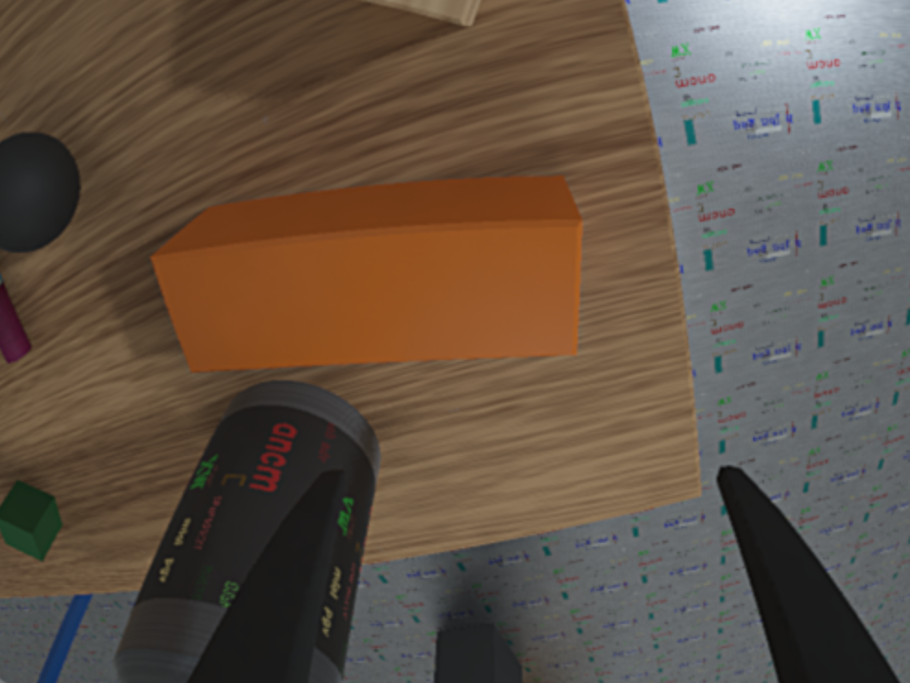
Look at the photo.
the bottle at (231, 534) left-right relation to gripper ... left
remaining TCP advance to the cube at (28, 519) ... 4.9 cm
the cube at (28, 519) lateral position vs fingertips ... 26.5 cm to the left
